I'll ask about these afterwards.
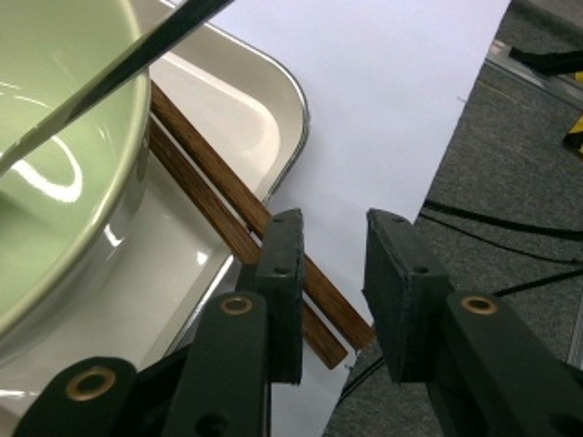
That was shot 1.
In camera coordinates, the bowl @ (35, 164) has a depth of 12.5 centimeters.
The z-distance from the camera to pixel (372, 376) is 73.2 centimeters.
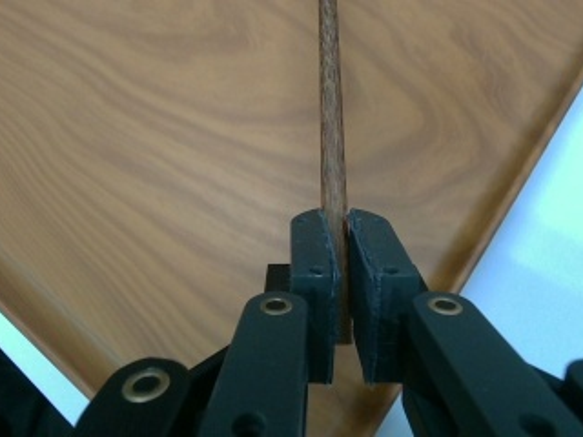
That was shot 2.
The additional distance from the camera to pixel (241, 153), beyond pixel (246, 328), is 8.9 centimeters.
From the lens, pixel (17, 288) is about 14.5 centimeters away.
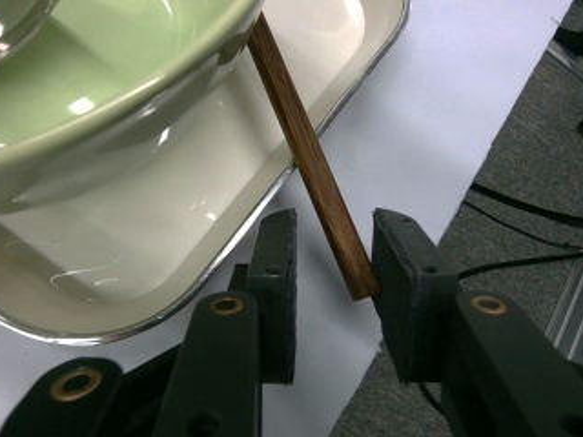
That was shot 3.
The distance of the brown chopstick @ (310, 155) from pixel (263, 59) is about 2.5 centimeters.
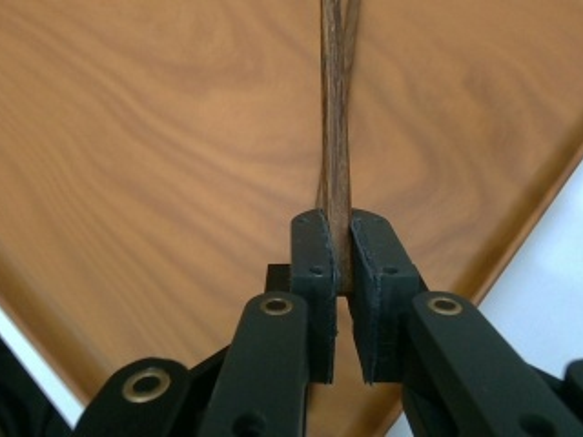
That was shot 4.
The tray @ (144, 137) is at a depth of 17.5 centimeters.
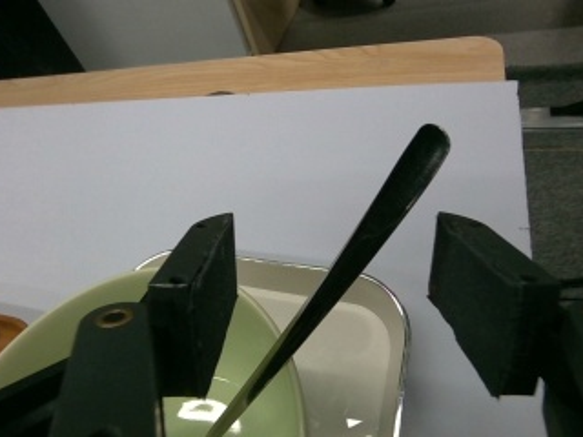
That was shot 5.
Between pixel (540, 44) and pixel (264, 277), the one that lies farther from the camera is pixel (540, 44).
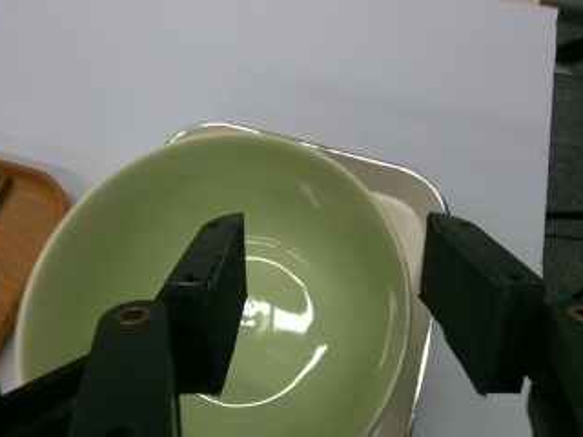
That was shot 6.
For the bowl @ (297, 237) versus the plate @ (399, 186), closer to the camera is the bowl.
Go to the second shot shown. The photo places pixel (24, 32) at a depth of 18.9 centimeters.
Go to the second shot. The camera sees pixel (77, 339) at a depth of 13.7 centimeters.
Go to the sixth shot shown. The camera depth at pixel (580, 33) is 105.7 centimeters.
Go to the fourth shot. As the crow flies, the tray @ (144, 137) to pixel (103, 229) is 4.4 centimeters.
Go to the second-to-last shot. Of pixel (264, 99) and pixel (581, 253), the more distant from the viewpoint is pixel (581, 253).
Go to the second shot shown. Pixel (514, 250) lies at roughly 13.3 centimeters from the camera.
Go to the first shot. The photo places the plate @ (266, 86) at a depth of 14.9 centimeters.
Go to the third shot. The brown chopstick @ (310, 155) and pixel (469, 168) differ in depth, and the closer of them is the brown chopstick @ (310, 155).
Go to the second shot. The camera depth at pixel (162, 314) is 13.7 centimeters.
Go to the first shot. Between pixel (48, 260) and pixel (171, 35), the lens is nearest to pixel (171, 35).
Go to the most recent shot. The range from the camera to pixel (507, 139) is 21.7 centimeters.
